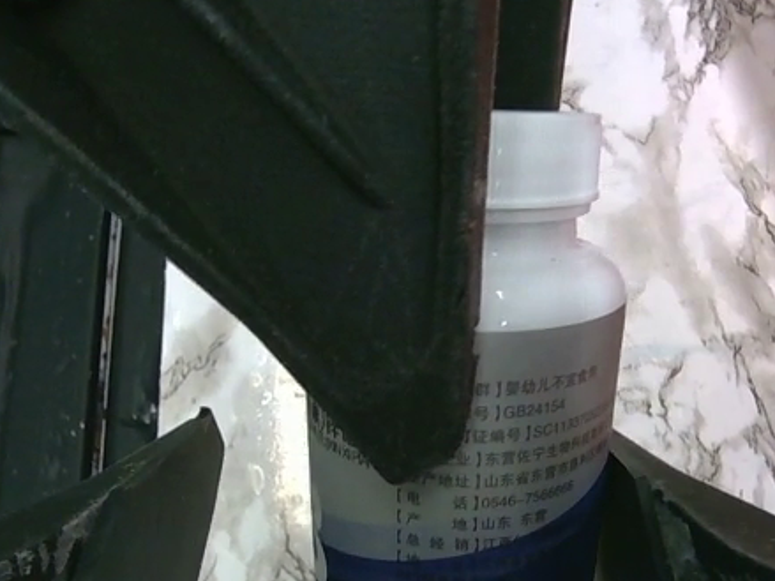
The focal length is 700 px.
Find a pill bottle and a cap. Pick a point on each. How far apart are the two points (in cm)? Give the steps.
Pill bottle: at (456, 571), depth: about 10.0 cm
Cap: at (542, 150), depth: about 8.9 cm
Offset in the image plane: about 5.9 cm
Depth offset = 10.0 - 8.9 = 1.1 cm
Distance = sqrt(offset in the image plane^2 + depth offset^2) = sqrt(5.9^2 + 1.1^2) = 6.0 cm
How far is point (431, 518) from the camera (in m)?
0.098
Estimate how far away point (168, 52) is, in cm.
7.3
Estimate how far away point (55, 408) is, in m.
0.338
